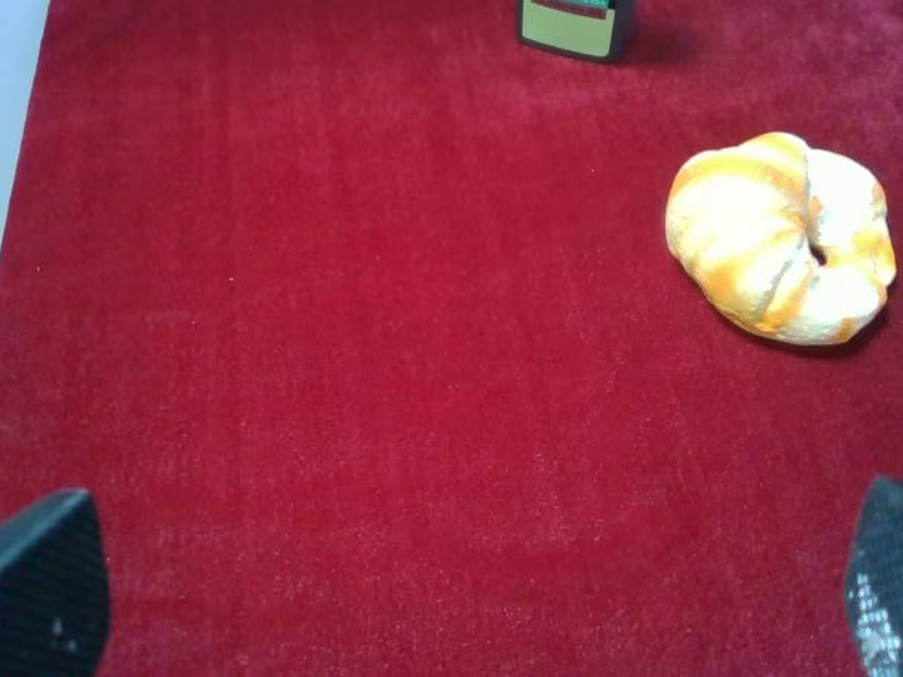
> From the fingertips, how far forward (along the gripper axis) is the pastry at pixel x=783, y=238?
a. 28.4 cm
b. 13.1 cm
a
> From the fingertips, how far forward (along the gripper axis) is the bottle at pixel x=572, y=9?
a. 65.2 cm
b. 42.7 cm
b
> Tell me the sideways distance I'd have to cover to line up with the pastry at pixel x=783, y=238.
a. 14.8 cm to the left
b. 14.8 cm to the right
b
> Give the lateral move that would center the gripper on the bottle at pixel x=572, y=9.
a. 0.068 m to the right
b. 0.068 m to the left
a
